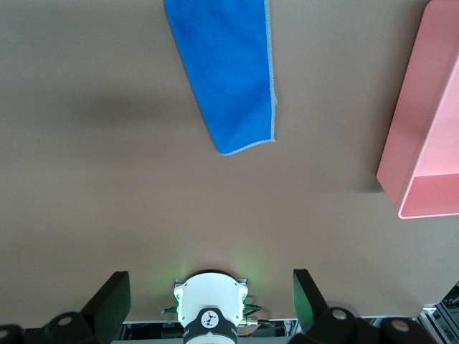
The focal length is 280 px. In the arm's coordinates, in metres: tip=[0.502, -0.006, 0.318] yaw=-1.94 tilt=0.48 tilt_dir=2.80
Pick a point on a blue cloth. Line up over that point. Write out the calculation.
Blue cloth: pixel (222, 36)
Going straight down, the gripper lands at: (218, 95)
Error right in the image ≈ 0.007 m
Error up in the image ≈ 0.083 m
Image right, in the arm's axes = (cos(yaw), sin(yaw)) = (cos(-1.94), sin(-1.94)) = (-0.361, -0.933)
Image up, in the arm's axes = (-sin(yaw), cos(yaw)) = (0.933, -0.361)
Move = error right * image right + error up * image up = 0.007 * (-0.361, -0.933) + 0.083 * (0.933, -0.361) = (0.075, -0.036) m
Target = tip + move = (0.502, -0.006) + (0.075, -0.036) = (0.577, -0.042) m
Distance to move = sqrt(0.075^2 + (-0.036)^2) = 0.083 m
Lined up already (within 0.02 m)? 0.083 >= 0.02, so no
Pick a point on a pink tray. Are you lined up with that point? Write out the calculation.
Pink tray: pixel (424, 102)
Going straight down, the gripper lands at: (218, 95)
Error right in the image ≈ 0.284 m
Error up in the image ≈ 0.009 m (measured in the arm's xy plane; from this camera angle, the point appears below the landing spot)
Image right, in the arm's axes = (cos(yaw), sin(yaw)) = (cos(-1.94), sin(-1.94)) = (-0.361, -0.933)
Image up, in the arm's axes = (-sin(yaw), cos(yaw)) = (0.933, -0.361)
Move = error right * image right + error up * image up = 0.284 * (-0.361, -0.933) + 0.009 * (0.933, -0.361) = (-0.094, -0.268) m
Target = tip + move = (0.502, -0.006) + (-0.094, -0.268) = (0.408, -0.274) m
Distance to move = sqrt((-0.094)^2 + (-0.268)^2) = 0.284 m
Lined up (within 0.02 m)? 0.284 >= 0.02, so no
